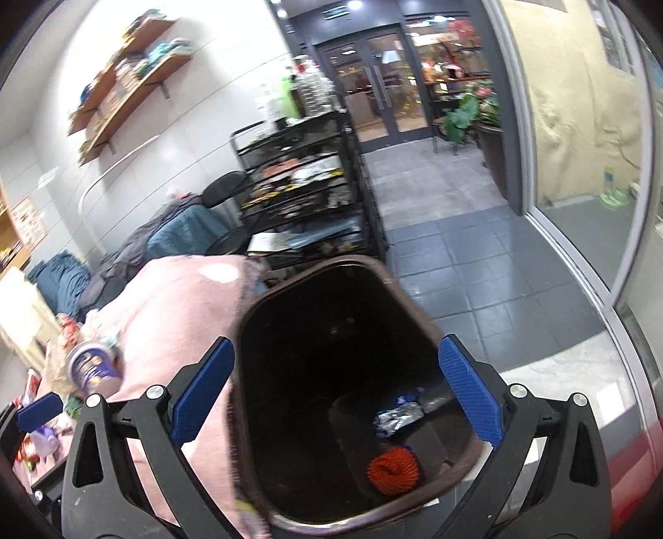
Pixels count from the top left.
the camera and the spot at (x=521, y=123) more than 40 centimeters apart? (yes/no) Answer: yes
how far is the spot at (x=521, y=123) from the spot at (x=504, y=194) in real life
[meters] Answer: 0.782 meters
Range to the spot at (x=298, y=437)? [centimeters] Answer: 31.5 centimeters
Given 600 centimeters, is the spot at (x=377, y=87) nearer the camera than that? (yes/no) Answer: yes
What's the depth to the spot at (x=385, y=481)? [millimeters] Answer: 307 millimeters
